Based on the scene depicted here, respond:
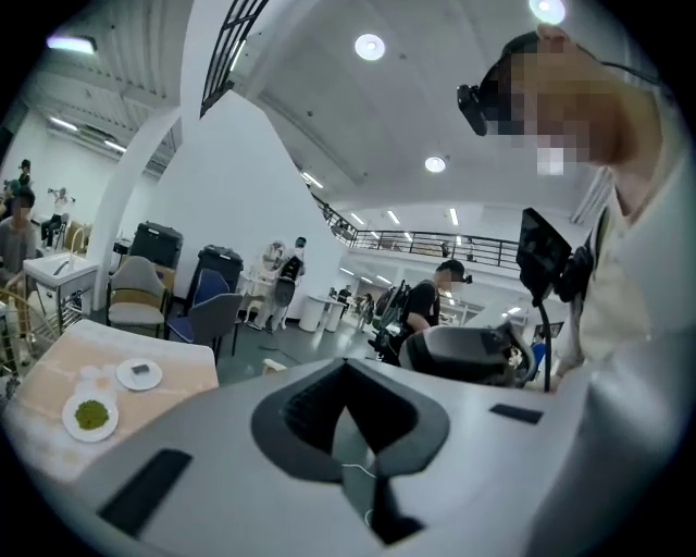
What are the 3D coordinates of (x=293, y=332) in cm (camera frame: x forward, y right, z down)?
(298.1, -100.4, 104.2)

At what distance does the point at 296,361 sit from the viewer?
6.498 ft

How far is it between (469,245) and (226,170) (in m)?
5.97

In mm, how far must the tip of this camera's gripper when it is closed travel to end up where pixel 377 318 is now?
1268

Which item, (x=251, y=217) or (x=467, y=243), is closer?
(x=251, y=217)

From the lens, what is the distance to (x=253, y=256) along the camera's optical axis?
8.786ft

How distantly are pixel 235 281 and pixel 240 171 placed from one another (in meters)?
1.87

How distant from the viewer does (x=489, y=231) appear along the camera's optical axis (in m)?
4.17

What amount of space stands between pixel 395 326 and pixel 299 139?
7221 millimetres

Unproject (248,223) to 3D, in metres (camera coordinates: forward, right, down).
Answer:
(2.504, -1.663, -0.938)

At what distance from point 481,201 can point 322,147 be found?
5.79 meters

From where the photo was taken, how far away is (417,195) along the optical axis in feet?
17.36

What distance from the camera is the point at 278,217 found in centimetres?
290.7

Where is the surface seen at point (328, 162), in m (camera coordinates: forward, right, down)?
(5.826, -0.668, -4.681)

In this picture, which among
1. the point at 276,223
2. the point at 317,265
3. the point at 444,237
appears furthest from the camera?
the point at 444,237

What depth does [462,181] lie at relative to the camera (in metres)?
4.11

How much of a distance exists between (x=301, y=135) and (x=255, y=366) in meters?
7.17

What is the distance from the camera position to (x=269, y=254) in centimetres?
282.9

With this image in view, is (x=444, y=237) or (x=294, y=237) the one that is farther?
(x=444, y=237)

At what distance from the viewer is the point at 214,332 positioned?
1.01 metres

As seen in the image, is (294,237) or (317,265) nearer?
(294,237)

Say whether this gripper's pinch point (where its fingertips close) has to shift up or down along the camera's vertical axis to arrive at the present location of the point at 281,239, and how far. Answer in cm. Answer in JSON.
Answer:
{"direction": "up", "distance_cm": 79.7}

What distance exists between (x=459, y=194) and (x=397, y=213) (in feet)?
8.69

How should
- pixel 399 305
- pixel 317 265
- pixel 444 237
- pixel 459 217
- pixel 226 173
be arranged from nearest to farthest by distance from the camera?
pixel 399 305, pixel 226 173, pixel 317 265, pixel 444 237, pixel 459 217

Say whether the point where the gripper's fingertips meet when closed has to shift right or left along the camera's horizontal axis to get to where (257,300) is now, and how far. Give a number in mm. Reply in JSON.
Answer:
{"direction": "left", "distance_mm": 1498}

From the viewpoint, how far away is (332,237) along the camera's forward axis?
13.177 ft

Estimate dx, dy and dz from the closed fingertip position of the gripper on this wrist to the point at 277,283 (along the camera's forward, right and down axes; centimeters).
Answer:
(237.3, -107.7, 3.1)
